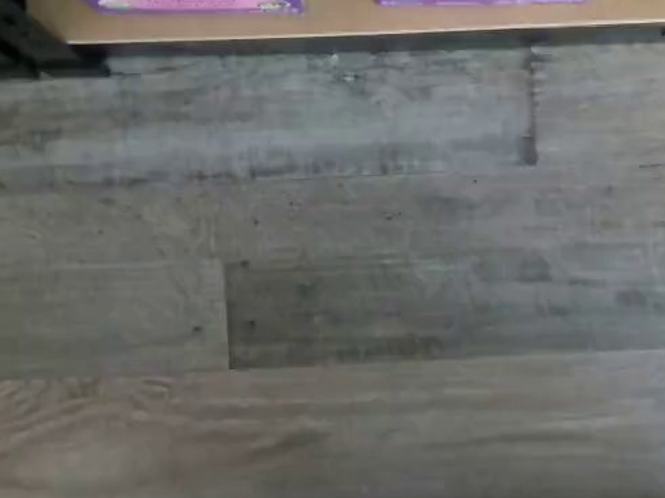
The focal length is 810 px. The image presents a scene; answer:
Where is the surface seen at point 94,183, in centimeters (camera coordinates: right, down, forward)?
(-18.2, -5.0, 63.4)

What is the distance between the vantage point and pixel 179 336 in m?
0.62

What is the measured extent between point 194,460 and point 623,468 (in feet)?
1.06

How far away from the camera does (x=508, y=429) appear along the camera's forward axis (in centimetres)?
60.5

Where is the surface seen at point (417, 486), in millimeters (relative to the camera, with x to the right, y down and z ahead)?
(64, 179, 607)

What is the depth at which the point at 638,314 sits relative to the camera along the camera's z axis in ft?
1.99

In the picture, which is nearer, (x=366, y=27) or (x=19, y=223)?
(x=366, y=27)

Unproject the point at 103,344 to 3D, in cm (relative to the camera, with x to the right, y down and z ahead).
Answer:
(-17.5, 7.3, 62.7)

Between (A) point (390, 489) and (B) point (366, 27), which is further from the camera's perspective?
(A) point (390, 489)

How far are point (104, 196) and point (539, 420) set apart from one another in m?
0.37

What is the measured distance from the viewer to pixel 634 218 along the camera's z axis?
61.1cm

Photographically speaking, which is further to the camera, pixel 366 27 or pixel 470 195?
pixel 470 195

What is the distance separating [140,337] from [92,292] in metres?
0.05

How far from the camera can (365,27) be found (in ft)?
1.84

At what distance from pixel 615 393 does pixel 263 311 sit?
271mm

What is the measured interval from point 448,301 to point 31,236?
0.32m

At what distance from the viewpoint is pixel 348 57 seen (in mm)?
631

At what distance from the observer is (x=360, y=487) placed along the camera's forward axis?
609mm

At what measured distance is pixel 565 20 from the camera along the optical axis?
21.88 inches

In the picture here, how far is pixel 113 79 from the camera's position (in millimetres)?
638

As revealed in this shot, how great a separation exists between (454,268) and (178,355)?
0.724 ft
